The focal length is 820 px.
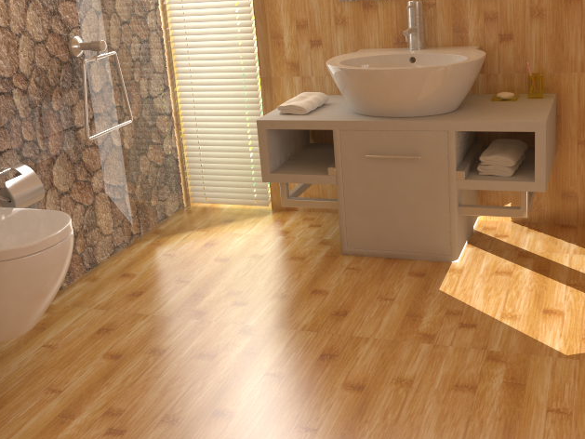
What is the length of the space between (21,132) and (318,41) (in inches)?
54.3

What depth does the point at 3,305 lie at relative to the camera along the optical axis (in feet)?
7.80

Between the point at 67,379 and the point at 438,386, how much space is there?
115cm

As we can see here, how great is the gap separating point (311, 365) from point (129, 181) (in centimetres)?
147

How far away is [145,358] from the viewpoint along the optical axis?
2.72 metres

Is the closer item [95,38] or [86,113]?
[86,113]

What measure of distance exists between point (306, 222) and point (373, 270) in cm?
66

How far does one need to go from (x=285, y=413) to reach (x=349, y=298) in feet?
2.50

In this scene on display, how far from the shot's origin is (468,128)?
305 cm

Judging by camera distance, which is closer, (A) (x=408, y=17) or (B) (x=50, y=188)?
(B) (x=50, y=188)

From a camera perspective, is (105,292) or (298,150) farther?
(298,150)

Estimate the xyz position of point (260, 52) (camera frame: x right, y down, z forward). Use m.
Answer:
(-0.15, -0.77, 3.78)

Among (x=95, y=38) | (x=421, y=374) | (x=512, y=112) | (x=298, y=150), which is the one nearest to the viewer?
(x=421, y=374)

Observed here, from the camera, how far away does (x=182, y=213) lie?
13.5ft

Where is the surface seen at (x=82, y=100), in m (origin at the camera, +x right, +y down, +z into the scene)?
(-0.85, -0.48, 3.31)

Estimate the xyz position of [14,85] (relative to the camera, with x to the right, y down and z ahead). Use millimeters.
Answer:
(-995, -481, 2936)

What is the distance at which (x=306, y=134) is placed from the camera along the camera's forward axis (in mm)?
3793

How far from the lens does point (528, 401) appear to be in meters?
2.30

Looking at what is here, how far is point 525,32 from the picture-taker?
333 centimetres

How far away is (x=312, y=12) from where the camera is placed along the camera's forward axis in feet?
11.9

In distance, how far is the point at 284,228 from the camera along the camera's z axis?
3783 millimetres

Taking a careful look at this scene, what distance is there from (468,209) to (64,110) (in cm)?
162

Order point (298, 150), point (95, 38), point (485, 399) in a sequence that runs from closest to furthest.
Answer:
point (485, 399) < point (95, 38) < point (298, 150)
